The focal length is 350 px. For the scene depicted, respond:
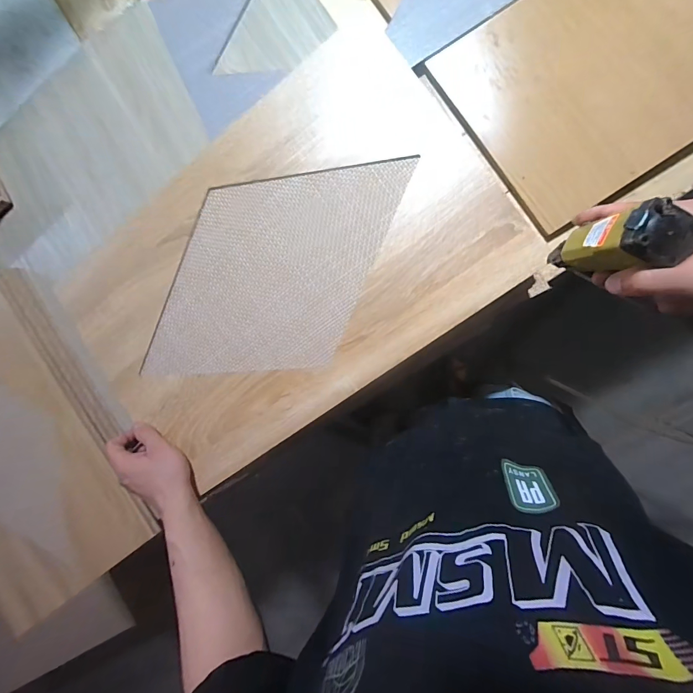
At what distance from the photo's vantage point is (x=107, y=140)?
24.93 inches

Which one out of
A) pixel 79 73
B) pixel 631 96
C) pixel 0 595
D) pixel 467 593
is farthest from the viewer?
pixel 0 595

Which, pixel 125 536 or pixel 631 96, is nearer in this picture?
pixel 631 96

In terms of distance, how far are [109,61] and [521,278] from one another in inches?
32.36

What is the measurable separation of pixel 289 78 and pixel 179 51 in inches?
13.66

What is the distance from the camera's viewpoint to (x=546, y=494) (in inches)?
12.02

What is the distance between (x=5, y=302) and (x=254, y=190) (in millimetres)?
542

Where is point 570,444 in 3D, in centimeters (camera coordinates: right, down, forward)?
(27.0, 11.5, 41.6)

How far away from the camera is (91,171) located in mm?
656

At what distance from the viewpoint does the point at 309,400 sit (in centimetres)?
46.3

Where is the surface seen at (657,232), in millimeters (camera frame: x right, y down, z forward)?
(215, -79, 228)

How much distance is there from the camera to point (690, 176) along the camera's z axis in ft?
1.556

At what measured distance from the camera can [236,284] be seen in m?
0.471

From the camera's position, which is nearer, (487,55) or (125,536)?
(487,55)

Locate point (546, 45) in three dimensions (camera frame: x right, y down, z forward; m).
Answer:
(0.296, -0.447, 0.479)

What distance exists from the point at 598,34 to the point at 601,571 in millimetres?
672

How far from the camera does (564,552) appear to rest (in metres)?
0.242

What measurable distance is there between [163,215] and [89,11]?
21.91 inches

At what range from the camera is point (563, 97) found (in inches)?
18.99

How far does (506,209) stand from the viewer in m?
0.385

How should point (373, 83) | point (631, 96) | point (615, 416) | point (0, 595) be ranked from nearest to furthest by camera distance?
1. point (373, 83)
2. point (631, 96)
3. point (0, 595)
4. point (615, 416)

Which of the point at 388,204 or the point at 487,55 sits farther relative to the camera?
the point at 487,55

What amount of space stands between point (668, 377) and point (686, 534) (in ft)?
1.825
